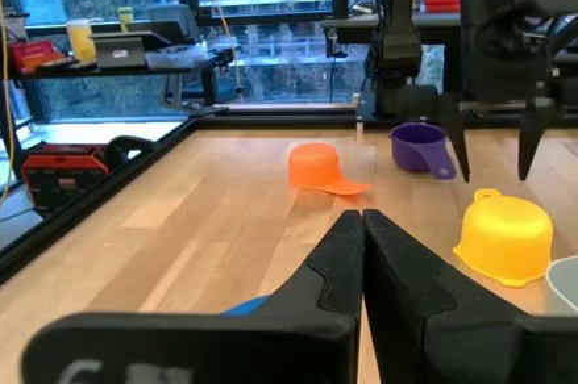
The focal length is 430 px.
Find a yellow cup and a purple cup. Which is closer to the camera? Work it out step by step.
Yellow cup: at (503, 247), depth: about 35.7 cm
Purple cup: at (418, 155), depth: about 55.9 cm
Comparison: 35.7 < 55.9
Closer: yellow cup
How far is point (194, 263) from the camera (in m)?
0.409
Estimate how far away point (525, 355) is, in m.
0.036
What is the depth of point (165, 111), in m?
3.657
